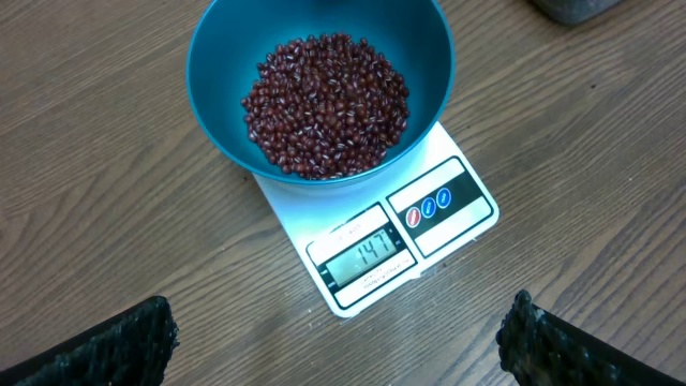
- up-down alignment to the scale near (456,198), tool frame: Down by 0.052m
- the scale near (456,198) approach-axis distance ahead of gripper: 0.173m
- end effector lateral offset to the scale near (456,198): Right by 0.088m
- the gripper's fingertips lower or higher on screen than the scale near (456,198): Lower
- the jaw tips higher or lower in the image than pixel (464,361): Higher
